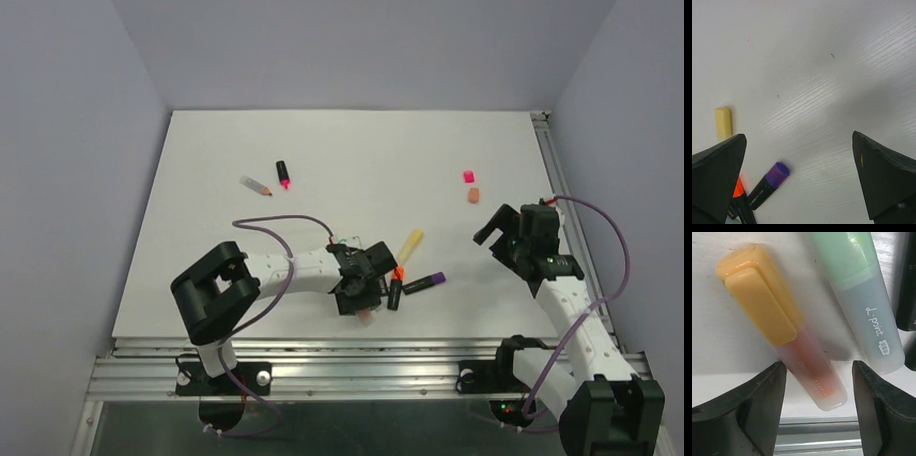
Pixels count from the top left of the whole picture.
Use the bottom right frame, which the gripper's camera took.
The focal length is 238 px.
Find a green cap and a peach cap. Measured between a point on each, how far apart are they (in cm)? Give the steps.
Green cap: at (838, 238), depth ≈ 9.0 cm
Peach cap: at (756, 292), depth ≈ 9.6 cm
Offset in the image plane ≈ 3.8 cm
Depth offset = 9.6 - 9.0 = 0.6 cm
Straight-line distance = √(offset in the image plane² + depth offset²) = √(3.8² + 0.6²) = 3.8 cm
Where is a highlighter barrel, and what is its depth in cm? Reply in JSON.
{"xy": [807, 359], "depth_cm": 12.9}
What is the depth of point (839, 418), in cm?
20.7
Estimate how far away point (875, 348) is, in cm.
13.7
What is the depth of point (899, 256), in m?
0.115
